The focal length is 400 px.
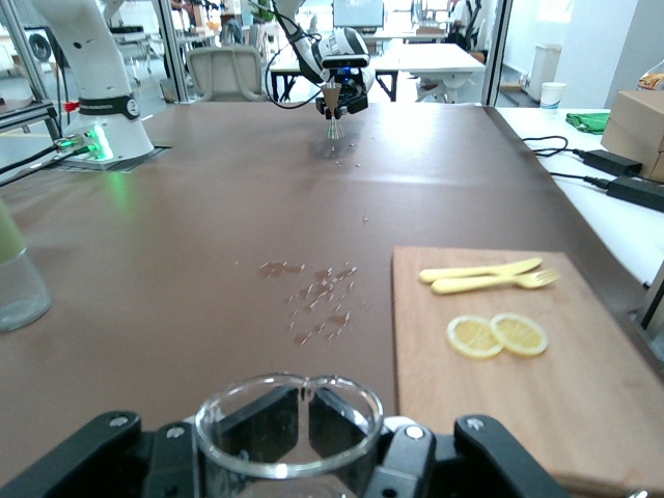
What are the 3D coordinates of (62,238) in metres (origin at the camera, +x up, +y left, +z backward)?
(0.021, 0.447, -0.654)

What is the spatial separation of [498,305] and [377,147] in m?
0.659

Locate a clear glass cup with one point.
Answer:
(288, 427)

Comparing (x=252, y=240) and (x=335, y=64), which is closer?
(x=252, y=240)

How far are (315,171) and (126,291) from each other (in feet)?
1.600

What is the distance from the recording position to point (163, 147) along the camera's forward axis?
1069mm

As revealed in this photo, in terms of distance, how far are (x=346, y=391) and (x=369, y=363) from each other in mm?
289

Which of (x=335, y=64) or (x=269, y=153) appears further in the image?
(x=269, y=153)

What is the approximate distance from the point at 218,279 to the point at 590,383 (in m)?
0.442

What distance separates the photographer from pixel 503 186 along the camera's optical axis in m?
0.799

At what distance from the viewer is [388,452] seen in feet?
0.349

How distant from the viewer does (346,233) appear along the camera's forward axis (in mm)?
647

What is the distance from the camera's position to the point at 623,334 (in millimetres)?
418

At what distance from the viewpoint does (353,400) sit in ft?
0.417

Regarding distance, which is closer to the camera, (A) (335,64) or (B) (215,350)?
(B) (215,350)

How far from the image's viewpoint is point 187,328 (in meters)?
0.465

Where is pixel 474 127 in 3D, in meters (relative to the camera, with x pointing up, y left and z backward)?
(0.366, -0.415, -1.185)

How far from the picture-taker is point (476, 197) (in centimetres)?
75.8
